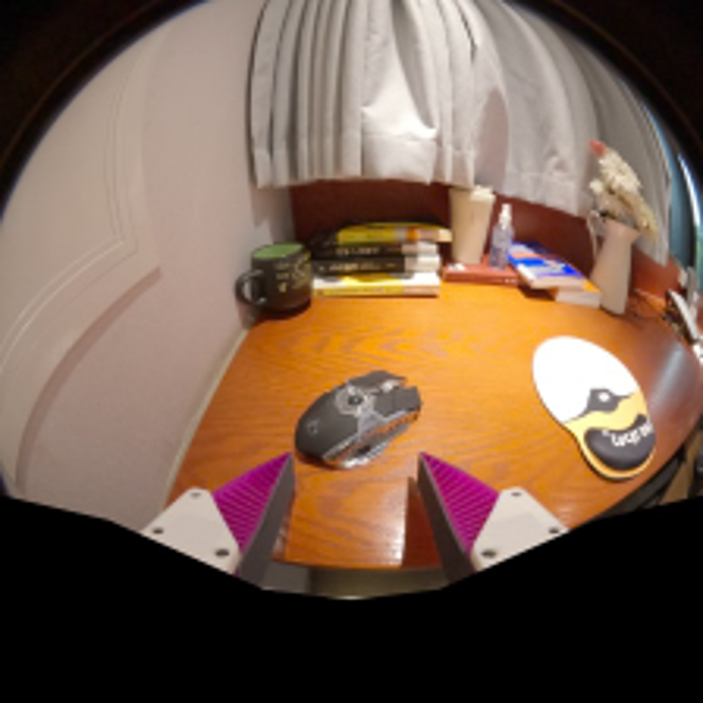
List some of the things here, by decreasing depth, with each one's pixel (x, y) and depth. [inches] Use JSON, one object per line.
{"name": "book", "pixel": [456, 271], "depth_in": 18.8}
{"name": "book", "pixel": [324, 246], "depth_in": 18.5}
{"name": "book", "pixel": [371, 233], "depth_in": 18.1}
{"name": "book", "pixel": [393, 262], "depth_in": 17.7}
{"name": "book", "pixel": [384, 284], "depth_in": 17.3}
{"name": "book", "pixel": [538, 268], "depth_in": 17.1}
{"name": "clear spray bottle", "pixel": [503, 233], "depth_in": 17.0}
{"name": "white cup", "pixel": [469, 208], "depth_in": 16.8}
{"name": "dark green mug", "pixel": [277, 280], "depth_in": 14.6}
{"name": "black computer mouse", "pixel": [353, 422], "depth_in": 8.5}

